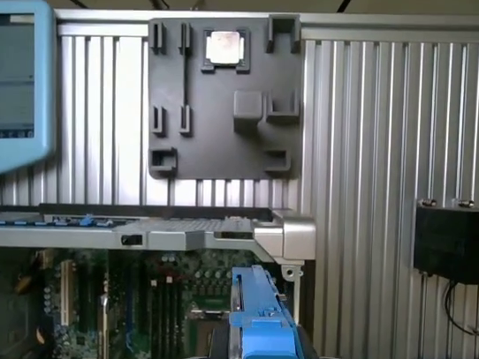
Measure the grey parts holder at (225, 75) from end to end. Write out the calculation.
Real size ≈ 21.6 cm
Edge pixels: (225, 18), (225, 178)
Size in the image = 178 − 18 = 160 px
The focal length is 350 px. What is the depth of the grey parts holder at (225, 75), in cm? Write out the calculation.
Distance from the camera = focal length × real size ÷ size in the image = 350 × 21.6 ÷ 160 = 47.3 cm
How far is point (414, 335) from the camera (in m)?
0.49
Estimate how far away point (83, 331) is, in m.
0.48
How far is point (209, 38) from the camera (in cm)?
45.6
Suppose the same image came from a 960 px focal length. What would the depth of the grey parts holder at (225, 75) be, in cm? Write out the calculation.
Distance from the camera = focal length × real size ÷ size in the image = 960 × 21.6 ÷ 160 = 129.6 cm
